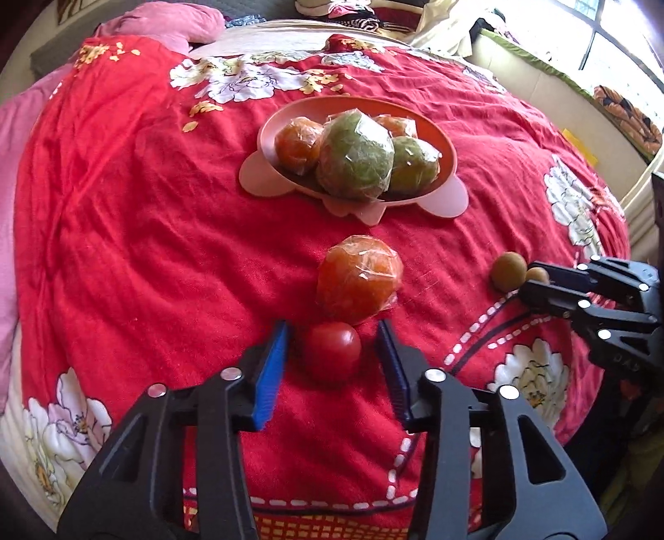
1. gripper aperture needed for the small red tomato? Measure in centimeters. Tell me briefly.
The physical width of the small red tomato comes out to 2.7 cm.
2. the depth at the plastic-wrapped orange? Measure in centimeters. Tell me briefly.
In camera coordinates, the plastic-wrapped orange has a depth of 10.6 cm.
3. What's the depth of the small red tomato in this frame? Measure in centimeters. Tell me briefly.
In camera coordinates, the small red tomato has a depth of 10.4 cm.
